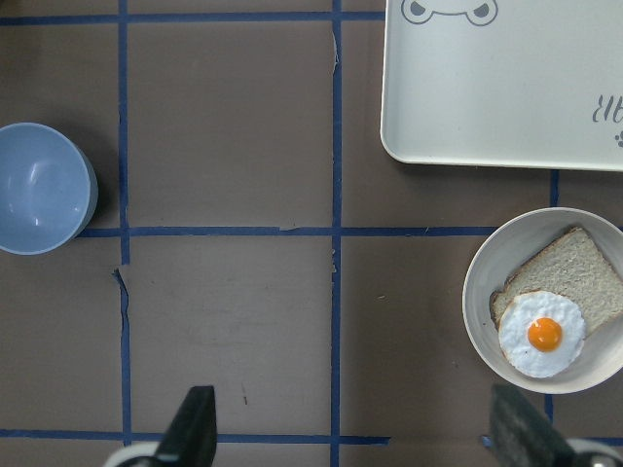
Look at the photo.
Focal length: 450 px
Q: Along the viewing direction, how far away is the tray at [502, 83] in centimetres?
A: about 49.4 centimetres
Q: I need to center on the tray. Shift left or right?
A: right
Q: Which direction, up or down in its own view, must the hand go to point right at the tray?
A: up
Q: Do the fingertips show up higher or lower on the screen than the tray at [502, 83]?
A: lower
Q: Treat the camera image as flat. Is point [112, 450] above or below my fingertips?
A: below
